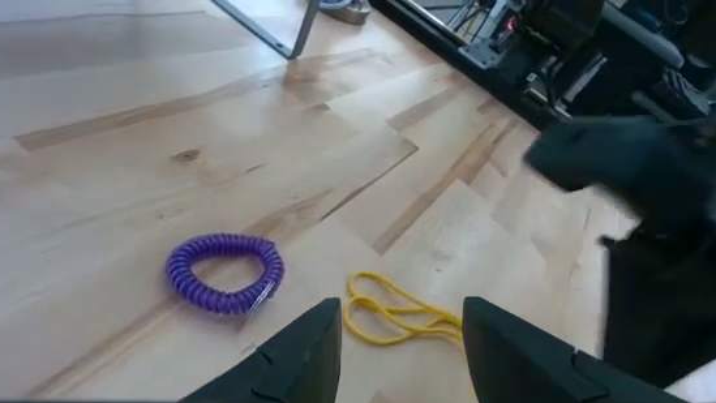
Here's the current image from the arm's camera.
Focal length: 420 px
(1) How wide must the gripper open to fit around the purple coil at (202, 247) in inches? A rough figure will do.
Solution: Roughly 2 inches.
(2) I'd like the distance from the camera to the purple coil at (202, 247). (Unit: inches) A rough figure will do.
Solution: Around 8 inches.
